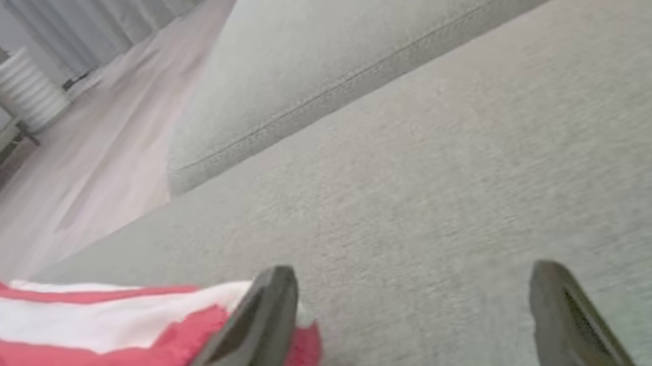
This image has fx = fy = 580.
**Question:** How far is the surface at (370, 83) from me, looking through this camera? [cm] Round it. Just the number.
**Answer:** 50

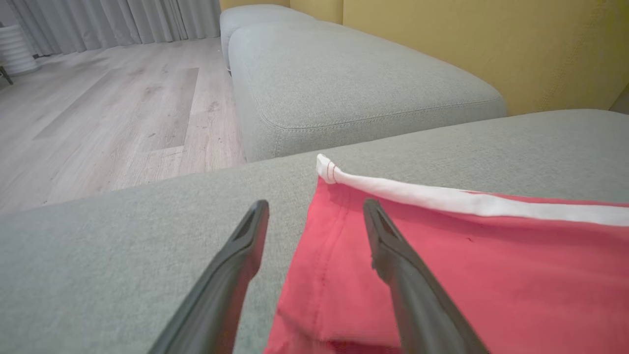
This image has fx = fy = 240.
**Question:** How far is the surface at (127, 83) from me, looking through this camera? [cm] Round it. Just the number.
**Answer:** 161

